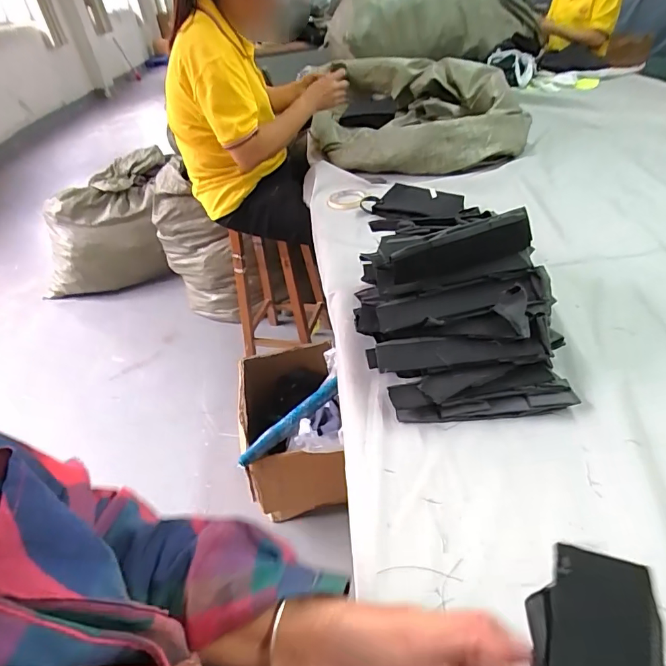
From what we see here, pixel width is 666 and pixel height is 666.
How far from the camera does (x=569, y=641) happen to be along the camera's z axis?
186 millimetres

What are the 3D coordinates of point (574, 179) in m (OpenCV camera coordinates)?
(0.525, -0.334, 0.986)

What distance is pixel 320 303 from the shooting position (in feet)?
5.903

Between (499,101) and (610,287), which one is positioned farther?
(499,101)

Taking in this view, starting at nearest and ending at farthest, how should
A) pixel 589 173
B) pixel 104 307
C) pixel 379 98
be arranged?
pixel 589 173 → pixel 379 98 → pixel 104 307

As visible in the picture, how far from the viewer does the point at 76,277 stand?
89.68 inches

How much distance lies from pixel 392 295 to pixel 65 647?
469 millimetres

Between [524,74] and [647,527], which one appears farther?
[524,74]

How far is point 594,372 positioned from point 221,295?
1.613 meters

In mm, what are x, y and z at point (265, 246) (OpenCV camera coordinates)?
(-254, -323, 1699)

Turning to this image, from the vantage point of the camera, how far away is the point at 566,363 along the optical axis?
563 millimetres

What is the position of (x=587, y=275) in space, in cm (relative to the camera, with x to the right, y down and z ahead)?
(40.1, -9.0, 71.4)

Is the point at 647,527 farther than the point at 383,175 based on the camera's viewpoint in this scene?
No

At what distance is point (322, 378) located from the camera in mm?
1390

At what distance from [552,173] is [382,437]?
0.830 metres

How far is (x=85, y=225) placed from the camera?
7.362 feet

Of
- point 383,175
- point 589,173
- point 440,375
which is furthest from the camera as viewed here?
point 383,175

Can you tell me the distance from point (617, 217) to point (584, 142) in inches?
15.45

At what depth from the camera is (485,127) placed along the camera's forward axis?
3.590 feet

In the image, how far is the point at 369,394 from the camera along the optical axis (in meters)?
0.561

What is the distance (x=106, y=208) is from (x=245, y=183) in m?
1.320

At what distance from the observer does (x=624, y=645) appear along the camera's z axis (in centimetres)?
18.2

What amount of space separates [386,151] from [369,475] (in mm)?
906
